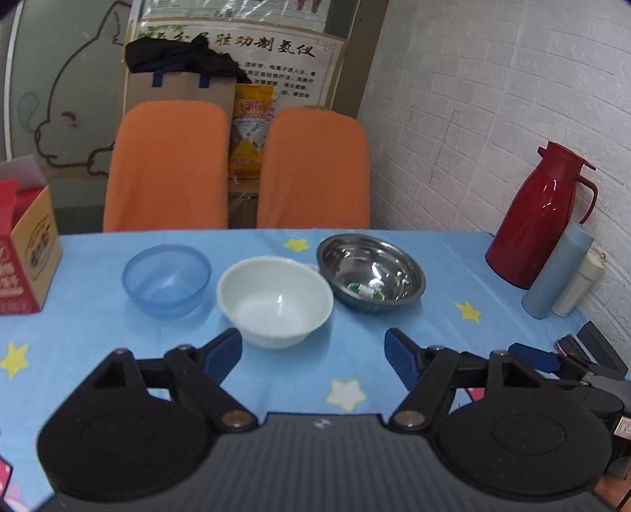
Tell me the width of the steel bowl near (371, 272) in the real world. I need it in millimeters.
Roughly 134 mm.
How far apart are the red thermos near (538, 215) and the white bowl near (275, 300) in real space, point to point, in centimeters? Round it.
It's about 49 cm.
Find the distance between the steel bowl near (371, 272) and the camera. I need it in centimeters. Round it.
It's roughly 40 cm from the lens.
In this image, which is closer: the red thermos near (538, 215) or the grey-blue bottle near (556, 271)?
the grey-blue bottle
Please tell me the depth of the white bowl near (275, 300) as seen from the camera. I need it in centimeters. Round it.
33 cm from the camera.
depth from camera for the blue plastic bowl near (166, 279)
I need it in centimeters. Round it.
Close to 32 cm.
